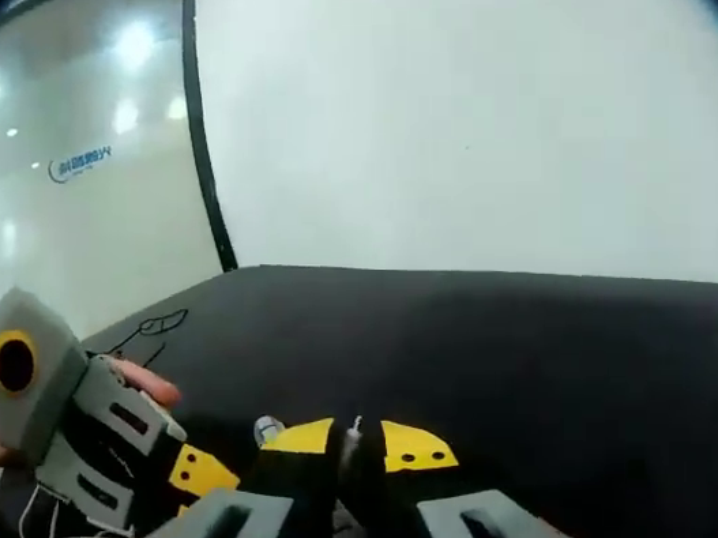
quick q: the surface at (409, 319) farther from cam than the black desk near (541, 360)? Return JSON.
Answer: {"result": true}
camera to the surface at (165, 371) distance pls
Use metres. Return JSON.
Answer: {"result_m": 0.256}
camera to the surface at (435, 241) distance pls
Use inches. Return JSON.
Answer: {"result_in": 14.4}
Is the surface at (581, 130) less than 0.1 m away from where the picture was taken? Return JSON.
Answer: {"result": false}
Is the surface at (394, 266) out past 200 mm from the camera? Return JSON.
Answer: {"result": true}
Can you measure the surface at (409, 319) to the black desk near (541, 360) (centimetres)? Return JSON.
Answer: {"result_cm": 13.0}
